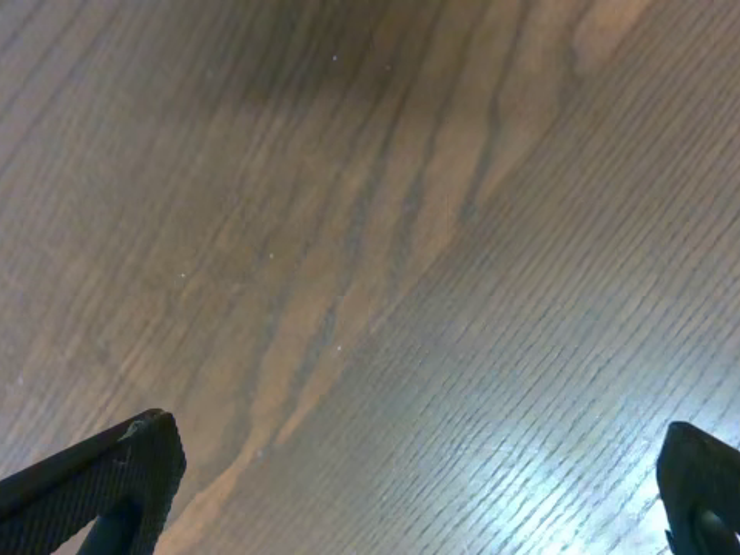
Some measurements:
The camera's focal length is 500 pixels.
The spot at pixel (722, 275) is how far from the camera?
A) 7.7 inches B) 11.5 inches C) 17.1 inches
A) 7.7 inches

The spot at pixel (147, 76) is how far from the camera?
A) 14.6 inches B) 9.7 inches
B) 9.7 inches

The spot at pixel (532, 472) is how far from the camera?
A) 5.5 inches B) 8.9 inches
B) 8.9 inches

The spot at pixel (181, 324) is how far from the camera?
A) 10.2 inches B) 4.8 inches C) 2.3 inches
A) 10.2 inches

